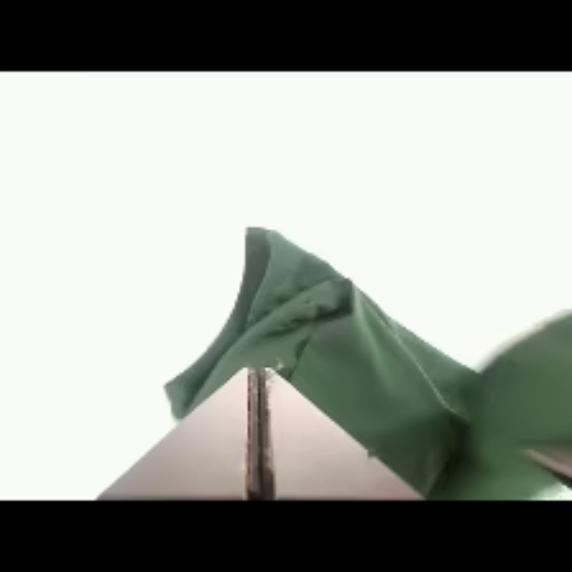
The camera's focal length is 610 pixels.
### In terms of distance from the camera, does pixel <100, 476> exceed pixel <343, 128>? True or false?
false

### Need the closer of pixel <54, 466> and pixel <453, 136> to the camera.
pixel <54, 466>

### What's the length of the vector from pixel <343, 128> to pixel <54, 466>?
approx. 13.6in

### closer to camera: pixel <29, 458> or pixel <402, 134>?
pixel <29, 458>

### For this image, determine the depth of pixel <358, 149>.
approx. 20.6in

